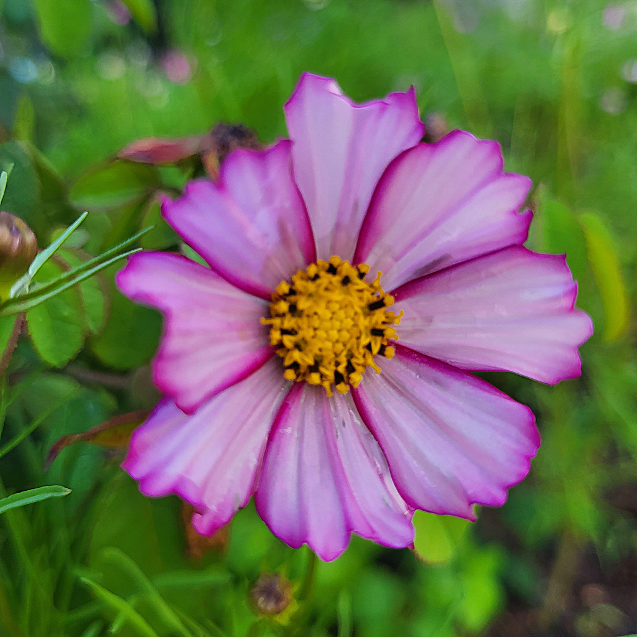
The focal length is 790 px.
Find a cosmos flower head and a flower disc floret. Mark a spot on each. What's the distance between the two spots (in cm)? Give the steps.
Cosmos flower head: pixel (350, 330), depth ≈ 12.2 cm
Flower disc floret: pixel (331, 324), depth ≈ 12.3 cm
Offset across the image ≈ 0.3 cm
Depth offset = 12.3 - 12.2 = 0.1 cm
Total distance = √(offset across the image² + depth offset²) = √(0.3² + 0.1²) = 0.3 cm
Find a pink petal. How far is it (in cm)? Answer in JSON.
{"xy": [497, 315], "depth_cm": 11.8}
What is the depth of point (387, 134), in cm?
11.3
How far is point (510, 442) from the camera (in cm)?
11.2
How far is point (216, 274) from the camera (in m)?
0.106
